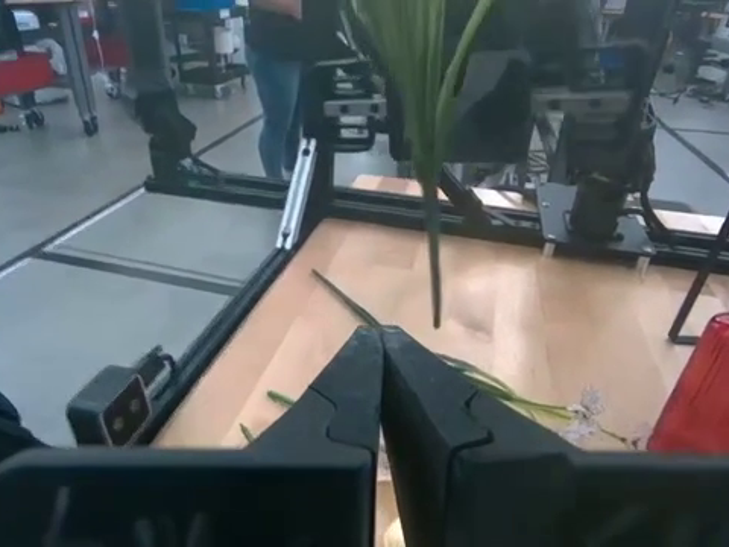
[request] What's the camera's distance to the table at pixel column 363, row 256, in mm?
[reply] 600 mm
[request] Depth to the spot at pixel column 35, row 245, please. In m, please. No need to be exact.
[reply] 2.15 m
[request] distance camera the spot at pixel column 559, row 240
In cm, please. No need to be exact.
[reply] 62 cm
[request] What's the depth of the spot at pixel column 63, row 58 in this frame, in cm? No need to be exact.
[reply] 336 cm
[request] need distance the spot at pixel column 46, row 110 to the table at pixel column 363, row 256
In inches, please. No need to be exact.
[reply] 172 in
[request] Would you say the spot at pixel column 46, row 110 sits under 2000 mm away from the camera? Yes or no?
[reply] no
